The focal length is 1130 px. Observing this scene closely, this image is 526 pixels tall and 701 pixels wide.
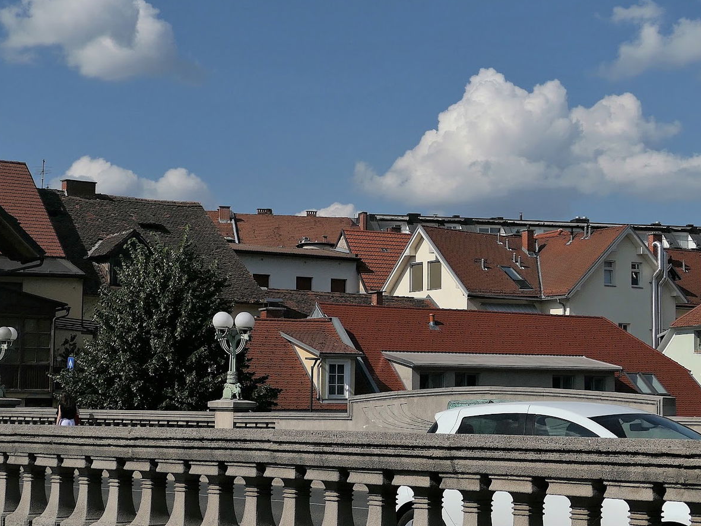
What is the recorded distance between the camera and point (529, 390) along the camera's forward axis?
1168 inches

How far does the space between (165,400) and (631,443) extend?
111 feet

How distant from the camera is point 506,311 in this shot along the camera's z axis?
63.0 metres

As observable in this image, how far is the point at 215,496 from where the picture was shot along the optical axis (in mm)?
6210

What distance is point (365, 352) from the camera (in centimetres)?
4907

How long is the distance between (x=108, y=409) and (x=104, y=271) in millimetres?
23675

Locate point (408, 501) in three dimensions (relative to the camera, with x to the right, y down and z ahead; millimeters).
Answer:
(326, 1349, 6360)

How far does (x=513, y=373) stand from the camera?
5094 cm

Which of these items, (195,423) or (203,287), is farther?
(203,287)

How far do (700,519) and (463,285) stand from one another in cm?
6456

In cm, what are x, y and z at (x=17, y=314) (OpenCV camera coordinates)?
(-1405, 217, 4745)

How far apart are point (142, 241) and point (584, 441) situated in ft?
164

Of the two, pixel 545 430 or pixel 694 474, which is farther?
pixel 545 430

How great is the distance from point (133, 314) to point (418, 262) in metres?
36.5

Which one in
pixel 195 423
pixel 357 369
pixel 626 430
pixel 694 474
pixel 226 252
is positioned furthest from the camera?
pixel 226 252

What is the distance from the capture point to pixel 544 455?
476 centimetres

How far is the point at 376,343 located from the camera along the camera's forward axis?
50145mm

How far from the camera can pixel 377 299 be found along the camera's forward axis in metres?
60.8

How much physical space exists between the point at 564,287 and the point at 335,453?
220 ft

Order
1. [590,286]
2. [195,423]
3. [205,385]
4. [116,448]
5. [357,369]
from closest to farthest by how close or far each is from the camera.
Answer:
[116,448]
[195,423]
[205,385]
[357,369]
[590,286]

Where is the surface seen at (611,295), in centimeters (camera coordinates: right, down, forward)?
(1678, 209, 7264)

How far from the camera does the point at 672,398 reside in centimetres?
2895
